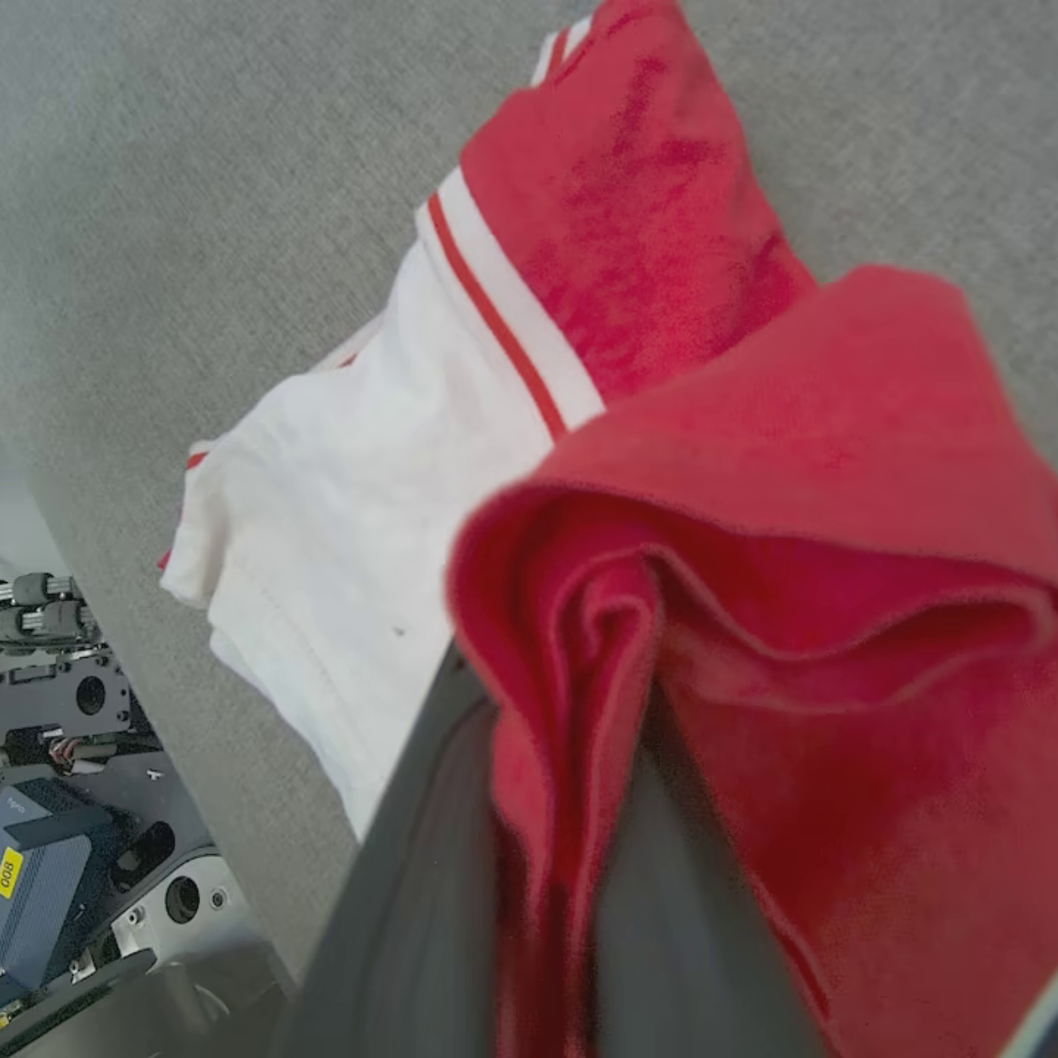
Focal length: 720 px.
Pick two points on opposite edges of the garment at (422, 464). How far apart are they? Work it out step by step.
Real size: about 17.9 cm
Opposite edges: (246, 678), (726, 97)
Size in pixels = sqrt((726 - 246)^2 + (678 - 97)^2) = 754 px
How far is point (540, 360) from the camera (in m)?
0.149
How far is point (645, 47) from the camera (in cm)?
14.7
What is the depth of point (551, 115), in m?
0.148
